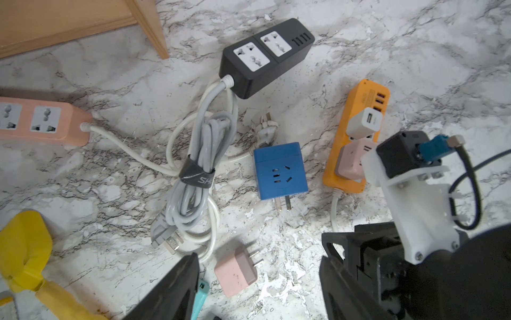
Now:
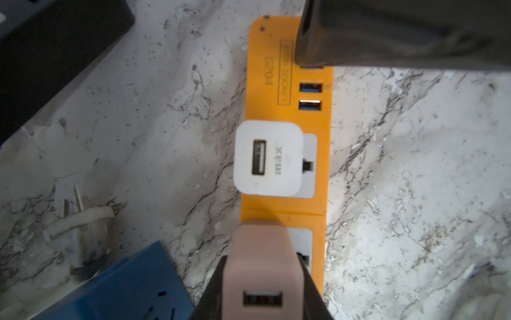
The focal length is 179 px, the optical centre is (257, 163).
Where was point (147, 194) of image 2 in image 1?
[285, 129]
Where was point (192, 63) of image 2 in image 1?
[323, 83]
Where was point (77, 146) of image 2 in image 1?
[258, 97]
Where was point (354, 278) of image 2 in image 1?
[369, 198]
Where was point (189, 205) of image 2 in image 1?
[303, 140]
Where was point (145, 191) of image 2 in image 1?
[284, 128]
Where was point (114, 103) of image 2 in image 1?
[281, 86]
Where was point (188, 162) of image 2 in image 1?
[307, 122]
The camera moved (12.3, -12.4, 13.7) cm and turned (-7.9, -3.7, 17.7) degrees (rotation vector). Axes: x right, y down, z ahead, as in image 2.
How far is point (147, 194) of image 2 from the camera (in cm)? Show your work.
In image 1: (285, 129)
Lens distortion: small
Corrected for the turn = (285, 129) rotated by (7.9, 3.7, -17.7) degrees = (282, 93)
Shift in x = 282 - 147 = 135 px
Pixels from centre = 282 - 257 = 25 px
Depth = (focal length * move right - pixels from centre * move ahead) / shift = (179 * 12.3 - 25 * 13.7) / 135 = (2201.7 - 342.5) / 135 = 1859.2 / 135 = 13.8 cm
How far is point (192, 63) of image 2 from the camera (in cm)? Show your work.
In image 1: (323, 83)
Lens distortion: small, but non-square pixels can throw off triangulation
Depth ≈ 13.5 cm
